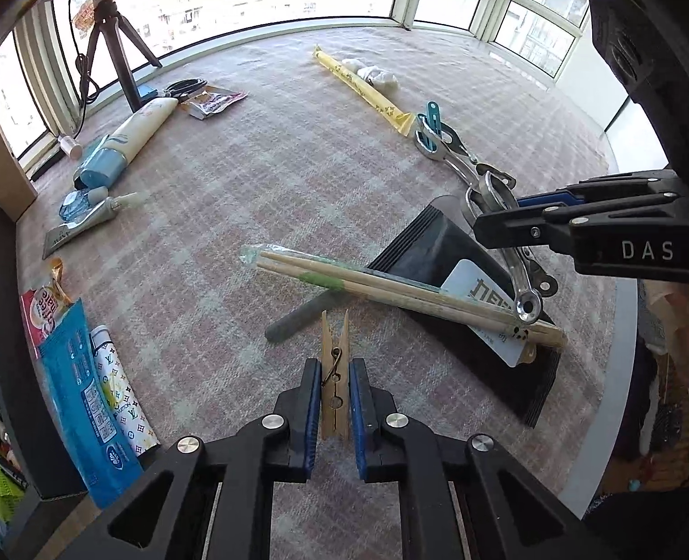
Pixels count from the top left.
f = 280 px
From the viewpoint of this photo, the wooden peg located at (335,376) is 0.115 m away.
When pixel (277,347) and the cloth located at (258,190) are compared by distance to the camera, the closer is pixel (277,347).
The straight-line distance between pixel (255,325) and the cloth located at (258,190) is 0.100 m.
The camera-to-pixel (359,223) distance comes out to 0.185 m.
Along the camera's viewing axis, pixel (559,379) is 0.152 m out.
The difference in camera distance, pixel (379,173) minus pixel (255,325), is 0.067 m.
